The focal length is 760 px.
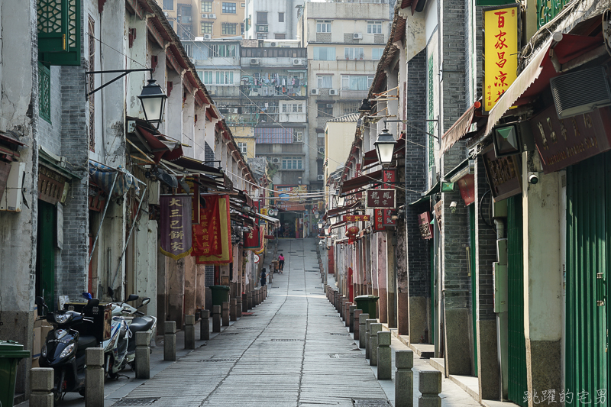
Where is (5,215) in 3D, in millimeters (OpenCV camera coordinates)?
(-4756, 194, 11992)

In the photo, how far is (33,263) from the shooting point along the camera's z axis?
1212 cm

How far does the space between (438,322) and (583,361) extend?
8.30 meters

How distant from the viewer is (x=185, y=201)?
800 inches

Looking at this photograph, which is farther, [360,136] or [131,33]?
[360,136]

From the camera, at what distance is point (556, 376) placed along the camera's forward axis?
884 centimetres

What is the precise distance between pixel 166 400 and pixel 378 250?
59.4 feet

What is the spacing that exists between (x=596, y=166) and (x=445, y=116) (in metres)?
7.28

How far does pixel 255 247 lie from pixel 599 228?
3335cm

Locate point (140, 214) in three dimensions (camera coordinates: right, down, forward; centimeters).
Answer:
(-450, 29, 2066)

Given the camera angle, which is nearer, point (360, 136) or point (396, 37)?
point (396, 37)

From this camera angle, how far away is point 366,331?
17.1m

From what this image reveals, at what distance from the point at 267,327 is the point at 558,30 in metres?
18.6

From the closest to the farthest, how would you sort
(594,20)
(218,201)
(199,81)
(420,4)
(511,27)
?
1. (594,20)
2. (511,27)
3. (420,4)
4. (218,201)
5. (199,81)

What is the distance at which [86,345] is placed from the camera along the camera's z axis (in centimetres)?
1173

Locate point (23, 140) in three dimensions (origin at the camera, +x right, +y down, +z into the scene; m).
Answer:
(-4.47, -0.99, 11.97)

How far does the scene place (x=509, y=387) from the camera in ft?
36.6

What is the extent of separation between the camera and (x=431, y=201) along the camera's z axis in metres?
18.1

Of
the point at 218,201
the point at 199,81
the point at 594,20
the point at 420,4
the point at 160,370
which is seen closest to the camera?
the point at 594,20

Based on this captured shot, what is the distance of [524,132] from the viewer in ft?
30.3

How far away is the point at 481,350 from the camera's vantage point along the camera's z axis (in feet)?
38.6

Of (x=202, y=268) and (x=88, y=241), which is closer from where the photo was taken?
(x=88, y=241)

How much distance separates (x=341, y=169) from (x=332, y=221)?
4.31 metres
